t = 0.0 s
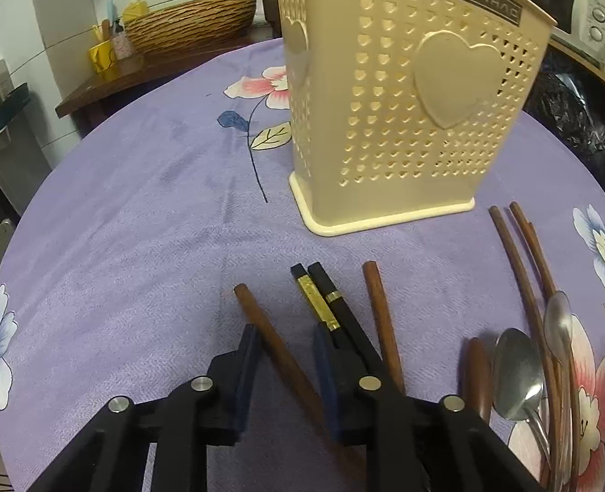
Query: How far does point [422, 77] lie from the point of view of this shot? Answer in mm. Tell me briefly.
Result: Looks like 91mm.
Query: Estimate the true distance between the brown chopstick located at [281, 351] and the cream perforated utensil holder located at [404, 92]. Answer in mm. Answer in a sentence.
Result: I get 124mm.
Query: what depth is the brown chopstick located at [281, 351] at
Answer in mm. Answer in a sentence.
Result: It's 118mm away.
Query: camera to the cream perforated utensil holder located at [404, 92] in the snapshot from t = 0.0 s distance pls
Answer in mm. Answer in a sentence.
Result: The camera is 97mm from the cream perforated utensil holder located at [404, 92] in the snapshot from t = 0.0 s.
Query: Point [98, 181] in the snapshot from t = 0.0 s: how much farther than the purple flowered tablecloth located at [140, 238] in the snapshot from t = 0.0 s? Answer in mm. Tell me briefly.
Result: 41mm.
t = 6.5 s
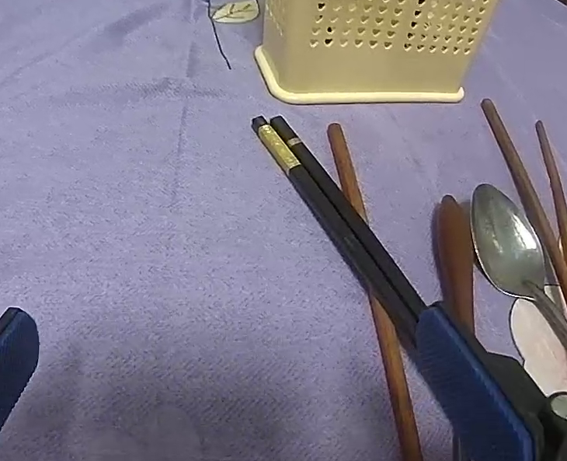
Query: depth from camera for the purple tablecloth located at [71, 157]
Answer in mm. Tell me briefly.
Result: Estimated at 206mm.
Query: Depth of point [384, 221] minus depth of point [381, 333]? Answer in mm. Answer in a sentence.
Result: Point [384, 221] sits 39mm further back.
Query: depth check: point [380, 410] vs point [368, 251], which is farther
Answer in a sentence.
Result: Point [368, 251] is farther.
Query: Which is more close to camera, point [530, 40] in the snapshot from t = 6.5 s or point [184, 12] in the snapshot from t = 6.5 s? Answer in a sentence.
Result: The nearer one is point [184, 12] in the snapshot from t = 6.5 s.
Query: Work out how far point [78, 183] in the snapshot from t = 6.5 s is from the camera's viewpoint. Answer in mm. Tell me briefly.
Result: Roughly 196mm.
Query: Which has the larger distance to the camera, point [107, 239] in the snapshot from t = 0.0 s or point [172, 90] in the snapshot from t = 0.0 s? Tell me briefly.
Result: point [172, 90] in the snapshot from t = 0.0 s
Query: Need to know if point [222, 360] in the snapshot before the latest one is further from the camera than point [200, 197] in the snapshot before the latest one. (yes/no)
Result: no
